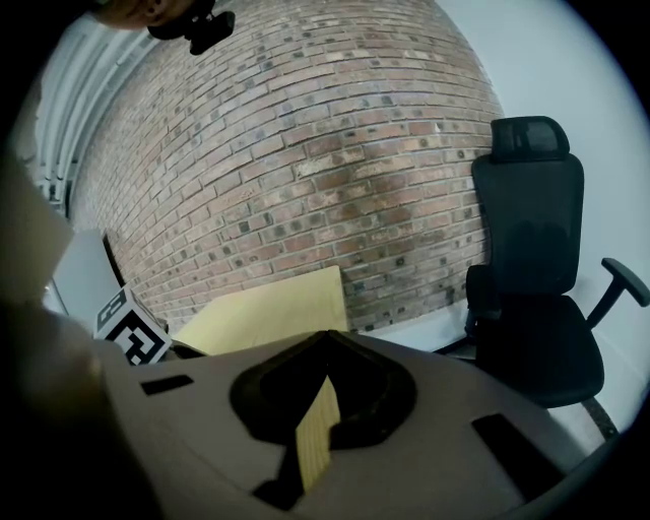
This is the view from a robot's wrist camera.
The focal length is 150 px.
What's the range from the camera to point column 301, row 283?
506 millimeters
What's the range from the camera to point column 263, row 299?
479 millimeters
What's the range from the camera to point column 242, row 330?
339 millimeters
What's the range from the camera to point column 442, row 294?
616 millimeters
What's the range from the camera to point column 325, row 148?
444 millimeters
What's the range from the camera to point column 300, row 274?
590 millimeters
